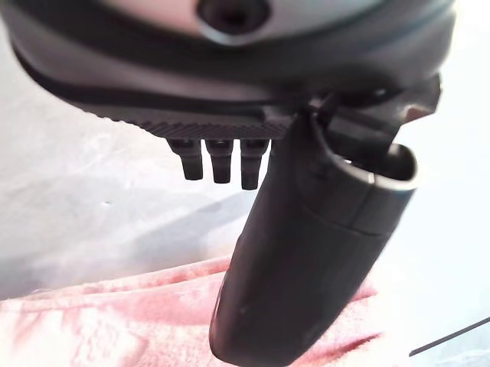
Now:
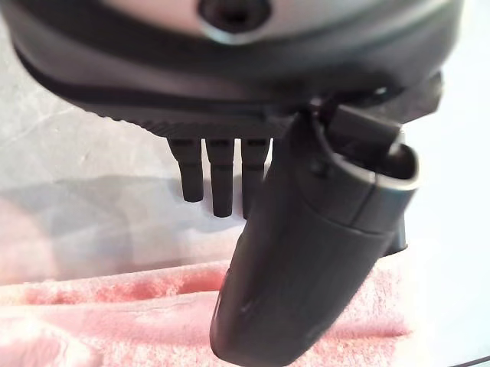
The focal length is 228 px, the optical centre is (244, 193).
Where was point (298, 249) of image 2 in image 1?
[282, 246]
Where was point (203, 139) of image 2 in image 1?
on the gripper
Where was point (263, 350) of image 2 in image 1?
on the gripper
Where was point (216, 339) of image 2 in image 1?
on the gripper
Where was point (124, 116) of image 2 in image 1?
on the gripper
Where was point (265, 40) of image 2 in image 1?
on the gripper
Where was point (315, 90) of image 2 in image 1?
on the gripper
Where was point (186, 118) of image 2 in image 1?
on the gripper
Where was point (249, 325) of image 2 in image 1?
on the gripper
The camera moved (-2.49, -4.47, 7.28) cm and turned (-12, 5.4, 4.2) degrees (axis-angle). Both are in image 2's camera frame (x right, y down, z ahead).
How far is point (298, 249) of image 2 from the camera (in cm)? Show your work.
Match in image 1: (282, 246)
Lens distortion: small
With the camera's turn undone = (282, 246) rotated by (12, -5.4, -4.2) degrees = (261, 195)
Parallax in y = 195 − 249 = -54 px
Pixels from centre = 195 − 193 = 2 px
Depth = (focal length × move down − pixels from centre × move ahead) / parallax = (228 × (-4.47) − 2 × 7.28) / (-54) = (-1019.16 − 14.56) / (-54) = -1033.72 / (-54) = 19.1 cm
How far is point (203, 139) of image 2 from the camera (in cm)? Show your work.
Match in image 1: it moves with the camera, so can't triangulate
Depth by eye ≈ 6.0 cm
